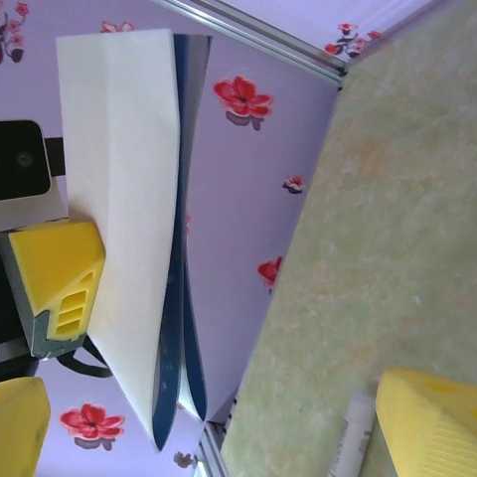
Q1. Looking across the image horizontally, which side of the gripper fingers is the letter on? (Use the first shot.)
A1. left

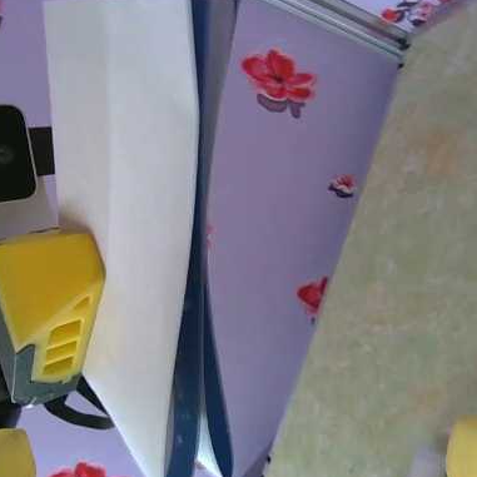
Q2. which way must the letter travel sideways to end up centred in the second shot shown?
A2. right

